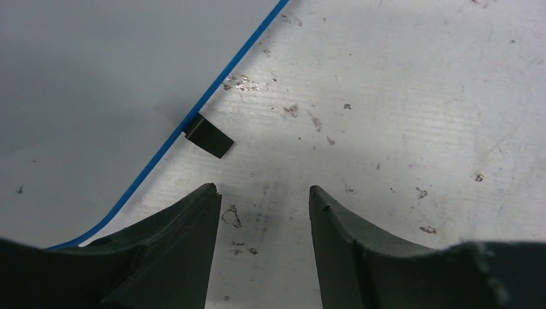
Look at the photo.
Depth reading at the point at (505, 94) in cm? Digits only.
16.7

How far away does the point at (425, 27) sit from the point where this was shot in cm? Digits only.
16.2

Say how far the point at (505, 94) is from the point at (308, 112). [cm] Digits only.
12.1

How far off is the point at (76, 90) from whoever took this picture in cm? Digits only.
15.9

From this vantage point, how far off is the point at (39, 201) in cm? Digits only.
16.4

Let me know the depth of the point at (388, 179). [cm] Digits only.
16.9

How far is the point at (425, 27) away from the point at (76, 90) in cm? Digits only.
20.6

